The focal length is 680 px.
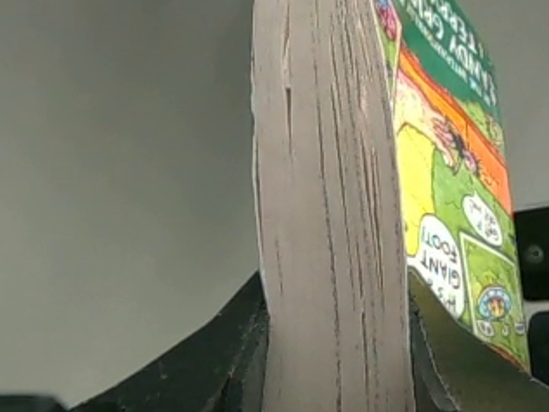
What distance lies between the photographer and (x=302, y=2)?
12.7 cm

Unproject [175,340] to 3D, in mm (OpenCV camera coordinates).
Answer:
(-57, 79, 405)

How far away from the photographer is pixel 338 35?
12.3 centimetres

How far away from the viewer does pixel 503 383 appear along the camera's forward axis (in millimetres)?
81

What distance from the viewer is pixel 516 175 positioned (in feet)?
1.892

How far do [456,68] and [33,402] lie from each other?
0.638ft

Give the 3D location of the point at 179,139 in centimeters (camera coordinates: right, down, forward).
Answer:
(-4.9, -3.5, 36.1)

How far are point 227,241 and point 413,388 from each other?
1.017 ft

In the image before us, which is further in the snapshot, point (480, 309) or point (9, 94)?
point (9, 94)

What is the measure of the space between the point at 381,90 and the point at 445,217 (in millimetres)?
77

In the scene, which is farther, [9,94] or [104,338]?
[104,338]

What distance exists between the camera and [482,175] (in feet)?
0.707

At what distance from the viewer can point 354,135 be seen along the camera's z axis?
11.6 cm

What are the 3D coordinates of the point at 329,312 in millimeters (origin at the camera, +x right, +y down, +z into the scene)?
(9, 17, 109)

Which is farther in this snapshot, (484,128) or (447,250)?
(484,128)

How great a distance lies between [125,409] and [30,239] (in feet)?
0.902

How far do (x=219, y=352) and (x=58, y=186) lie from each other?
0.253 metres

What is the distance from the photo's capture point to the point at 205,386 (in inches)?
3.32

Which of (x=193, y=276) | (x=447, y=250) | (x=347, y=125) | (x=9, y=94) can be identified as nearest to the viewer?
(x=347, y=125)

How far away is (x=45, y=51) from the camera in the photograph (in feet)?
1.000

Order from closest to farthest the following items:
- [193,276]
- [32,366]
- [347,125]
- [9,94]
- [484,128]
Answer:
[347,125] < [484,128] < [9,94] < [32,366] < [193,276]

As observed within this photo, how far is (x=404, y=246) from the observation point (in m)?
0.111

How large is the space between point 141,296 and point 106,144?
0.091 metres
